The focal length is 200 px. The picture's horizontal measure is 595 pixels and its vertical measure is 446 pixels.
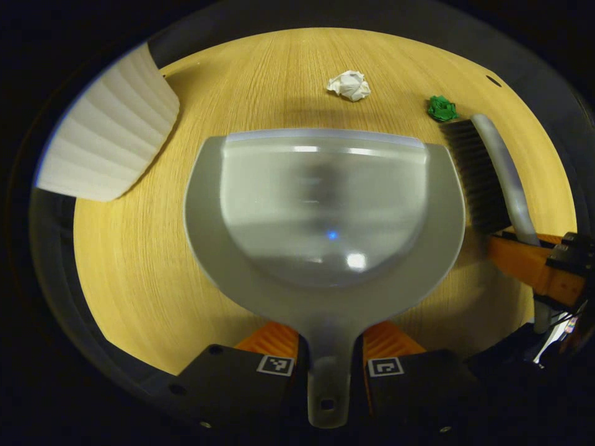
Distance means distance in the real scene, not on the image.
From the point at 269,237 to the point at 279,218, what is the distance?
0.77 inches

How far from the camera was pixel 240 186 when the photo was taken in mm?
164

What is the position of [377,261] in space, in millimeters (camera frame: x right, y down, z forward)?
(63, 36, 145)

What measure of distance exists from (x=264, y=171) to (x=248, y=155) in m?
0.025

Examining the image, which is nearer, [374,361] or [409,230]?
[374,361]

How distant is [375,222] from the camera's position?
0.151 m

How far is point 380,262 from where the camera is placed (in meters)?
0.144

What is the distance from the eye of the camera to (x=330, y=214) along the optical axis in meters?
0.157

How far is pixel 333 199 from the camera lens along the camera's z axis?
157mm

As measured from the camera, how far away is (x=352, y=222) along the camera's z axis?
154mm

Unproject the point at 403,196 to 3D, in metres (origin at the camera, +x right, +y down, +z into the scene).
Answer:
(0.090, -0.027, 0.149)

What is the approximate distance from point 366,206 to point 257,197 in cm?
9.2

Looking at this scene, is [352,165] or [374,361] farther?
[352,165]

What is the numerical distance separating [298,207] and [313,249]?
41 mm

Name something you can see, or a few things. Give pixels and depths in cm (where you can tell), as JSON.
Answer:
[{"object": "wooden desktop", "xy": [137, 260]}, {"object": "green crumpled scrap", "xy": [442, 108]}, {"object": "white ribbed garbage bin", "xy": [109, 133]}, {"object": "small broom", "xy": [487, 173]}, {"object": "white crumpled paper ball", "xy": [349, 85]}, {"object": "grey dustpan", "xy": [323, 204], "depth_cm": 15.8}]

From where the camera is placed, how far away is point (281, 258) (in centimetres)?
15.4

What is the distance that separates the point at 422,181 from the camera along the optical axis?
0.147 metres
